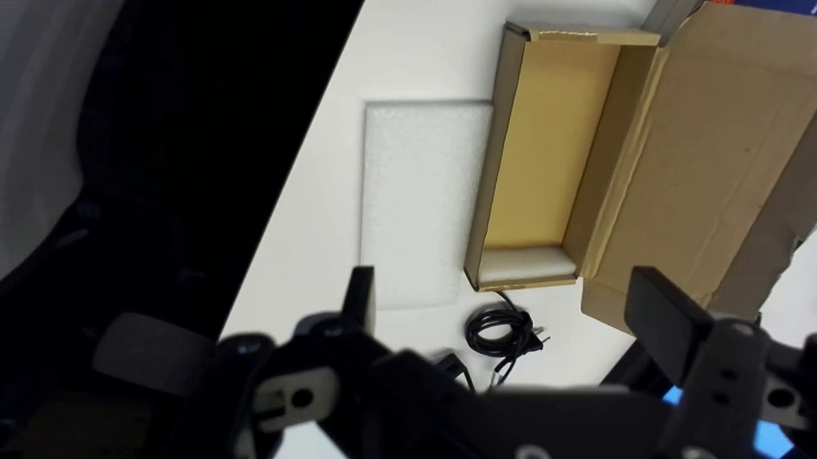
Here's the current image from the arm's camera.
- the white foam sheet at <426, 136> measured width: 4.5 inches.
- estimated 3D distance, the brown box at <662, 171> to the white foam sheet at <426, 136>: 8.6 inches.
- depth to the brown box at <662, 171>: 16.9 inches.
